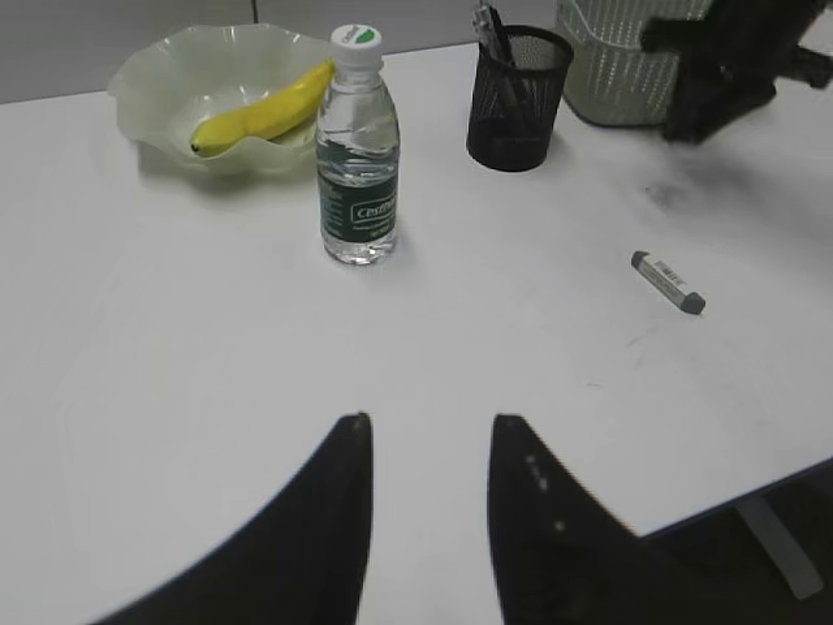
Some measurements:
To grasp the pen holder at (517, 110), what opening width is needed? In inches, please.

2.9 in.

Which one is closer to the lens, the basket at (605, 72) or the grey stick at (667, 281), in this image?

The grey stick.

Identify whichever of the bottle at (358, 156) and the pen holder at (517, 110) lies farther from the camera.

The pen holder.

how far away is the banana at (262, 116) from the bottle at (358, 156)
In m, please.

0.177 m.

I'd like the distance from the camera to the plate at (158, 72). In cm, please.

59.2 cm.

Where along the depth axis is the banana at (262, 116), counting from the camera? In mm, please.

561 mm.

